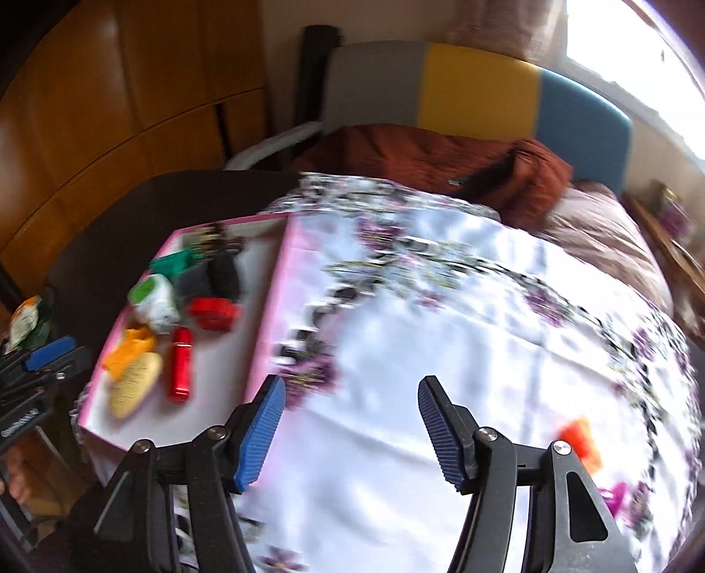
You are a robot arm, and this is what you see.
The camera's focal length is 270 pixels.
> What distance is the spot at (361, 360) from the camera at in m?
0.220 m
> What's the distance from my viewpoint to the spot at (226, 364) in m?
0.217 m
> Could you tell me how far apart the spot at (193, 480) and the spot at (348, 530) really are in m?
0.140 m
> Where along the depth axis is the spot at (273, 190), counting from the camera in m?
0.434 m
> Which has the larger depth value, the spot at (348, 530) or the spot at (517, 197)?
the spot at (517, 197)
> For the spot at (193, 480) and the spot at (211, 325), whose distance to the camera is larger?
the spot at (211, 325)
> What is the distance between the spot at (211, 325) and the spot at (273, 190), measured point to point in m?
0.303 m
